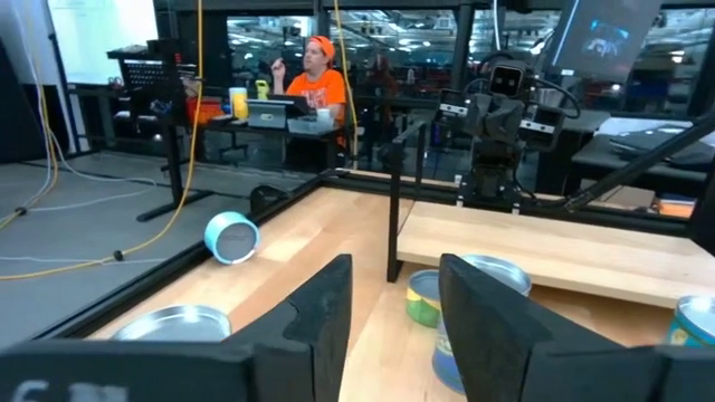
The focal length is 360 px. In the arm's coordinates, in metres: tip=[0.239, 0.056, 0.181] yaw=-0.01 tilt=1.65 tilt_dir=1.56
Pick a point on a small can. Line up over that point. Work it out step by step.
Small can: pixel (422, 289)
Spot straight below the gripper: below the picture
Gap right in the picture: about 0.070 m
Gap up in the picture: about 0.263 m
Picture right, in the arm's axes = (cos(yaw), sin(yaw)) = (cos(-0.01), sin(-0.01)) = (1.000, -0.010)
Picture up, in the arm's axes = (-sin(yaw), cos(yaw)) = (0.010, 1.000)
Move = gap right * picture right + gap up * picture up = 0.070 * (1.000, -0.010) + 0.263 * (0.010, 1.000) = (0.073, 0.262) m
New position = tip + move = (0.239, 0.056) + (0.073, 0.262) = (0.312, 0.318) m
Distance to move = sqrt(0.073^2 + 0.262^2) = 0.272 m
Lined up before the move (within 0.02 m)? 0.272 >= 0.02, so no
